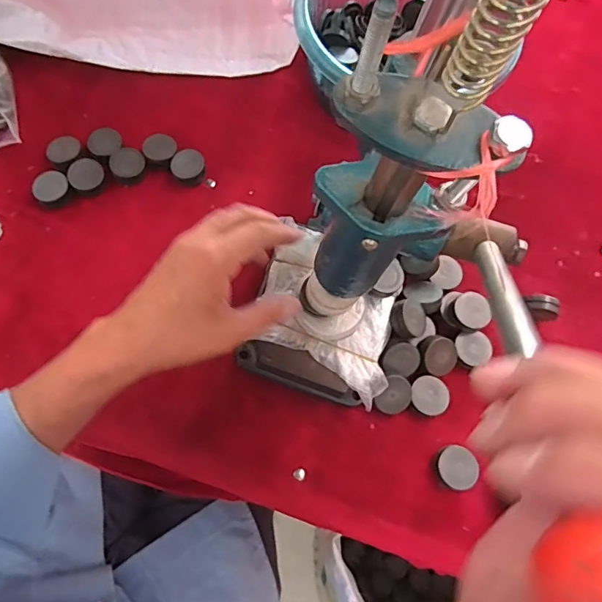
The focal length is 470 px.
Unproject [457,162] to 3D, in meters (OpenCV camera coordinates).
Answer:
(0.058, -0.052, 0.181)

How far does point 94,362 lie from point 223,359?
0.125 m

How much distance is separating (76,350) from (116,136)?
0.800 feet

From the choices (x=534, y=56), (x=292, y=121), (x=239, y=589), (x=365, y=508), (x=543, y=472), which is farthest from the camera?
(x=534, y=56)

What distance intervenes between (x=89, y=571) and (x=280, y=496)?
0.186 m

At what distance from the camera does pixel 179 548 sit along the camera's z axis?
0.438 m

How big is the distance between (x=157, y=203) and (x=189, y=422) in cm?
20.7

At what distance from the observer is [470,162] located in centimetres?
18.2

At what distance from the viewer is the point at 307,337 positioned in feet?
1.293

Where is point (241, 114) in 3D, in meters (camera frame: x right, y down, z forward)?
(-0.065, -0.199, 0.493)

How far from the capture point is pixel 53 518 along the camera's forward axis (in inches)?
14.37

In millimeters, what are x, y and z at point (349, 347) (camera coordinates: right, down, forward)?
(38, 38, 396)

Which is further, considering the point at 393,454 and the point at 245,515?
the point at 245,515

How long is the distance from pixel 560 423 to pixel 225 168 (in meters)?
0.399

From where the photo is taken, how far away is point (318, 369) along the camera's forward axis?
1.267ft

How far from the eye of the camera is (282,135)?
493mm

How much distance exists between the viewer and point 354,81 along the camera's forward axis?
0.178 m

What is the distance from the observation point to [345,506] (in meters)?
0.382

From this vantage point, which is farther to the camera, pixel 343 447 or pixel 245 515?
pixel 245 515

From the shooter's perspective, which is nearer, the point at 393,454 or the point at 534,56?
the point at 393,454

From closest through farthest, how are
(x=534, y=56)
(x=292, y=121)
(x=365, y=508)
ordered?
(x=365, y=508) → (x=292, y=121) → (x=534, y=56)

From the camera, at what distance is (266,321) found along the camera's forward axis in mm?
340

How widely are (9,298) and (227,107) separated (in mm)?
290
